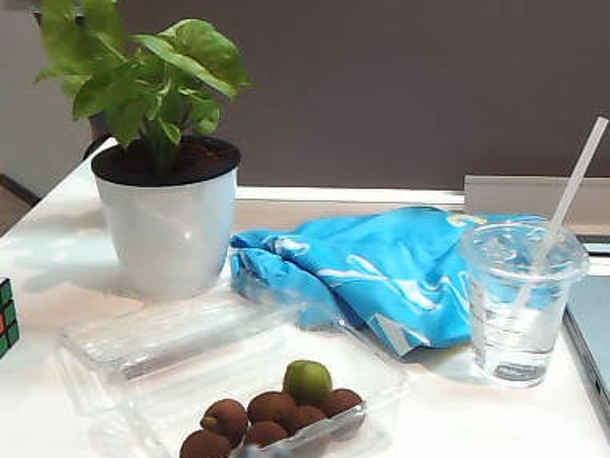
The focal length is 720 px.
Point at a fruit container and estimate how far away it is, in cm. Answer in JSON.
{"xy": [151, 367], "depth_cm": 58.0}
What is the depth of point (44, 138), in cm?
237.6
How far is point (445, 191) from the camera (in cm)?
90.1
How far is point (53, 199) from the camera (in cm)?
90.5
